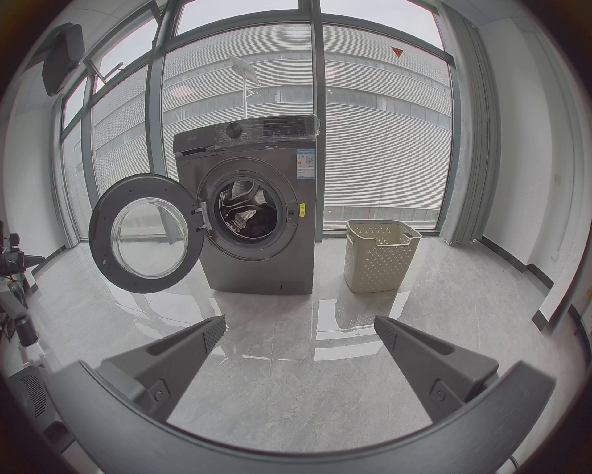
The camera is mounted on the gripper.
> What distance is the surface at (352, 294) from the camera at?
0.837 metres
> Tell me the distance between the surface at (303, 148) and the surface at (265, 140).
0.141 metres
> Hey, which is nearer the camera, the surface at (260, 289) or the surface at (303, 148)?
the surface at (303, 148)
